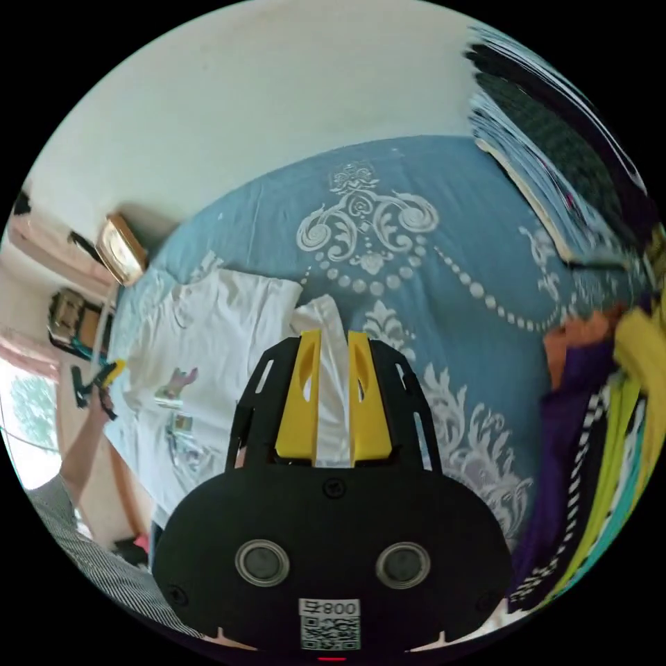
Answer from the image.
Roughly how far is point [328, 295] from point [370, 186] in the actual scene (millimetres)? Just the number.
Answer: 235
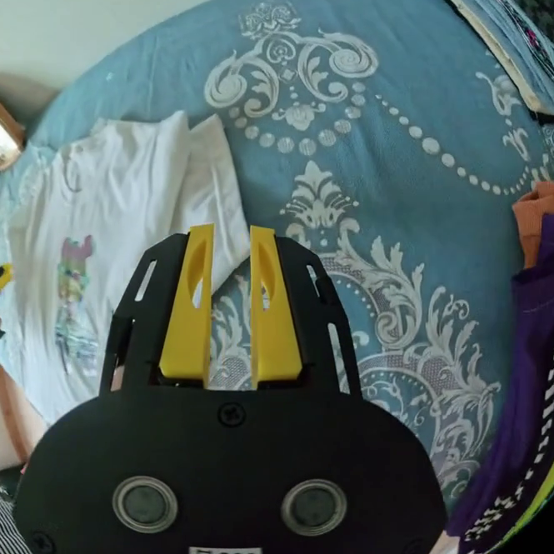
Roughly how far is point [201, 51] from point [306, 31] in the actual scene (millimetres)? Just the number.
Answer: 173
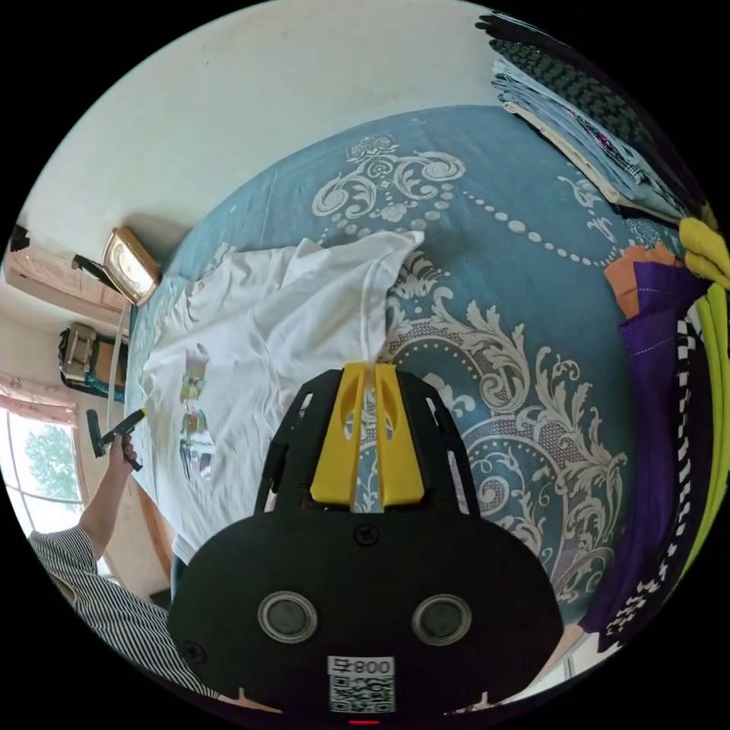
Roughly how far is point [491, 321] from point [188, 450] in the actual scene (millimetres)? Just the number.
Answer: 492
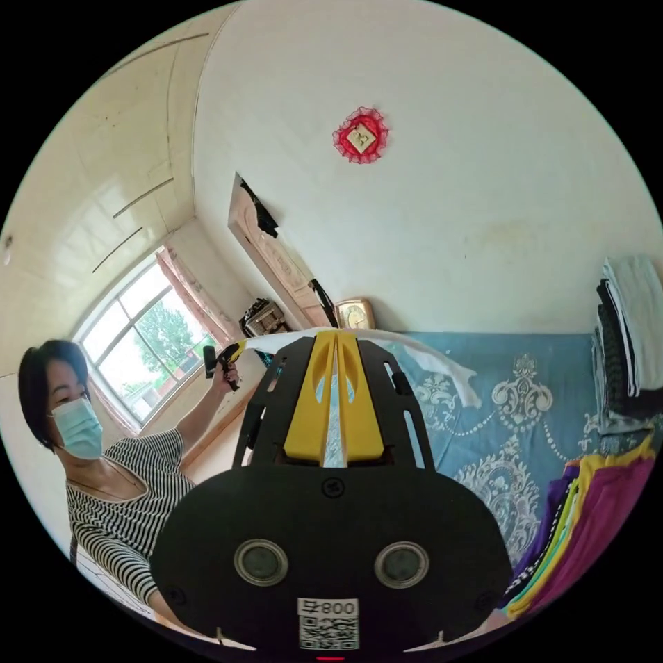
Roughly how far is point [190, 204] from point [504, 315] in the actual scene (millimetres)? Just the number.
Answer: 4230
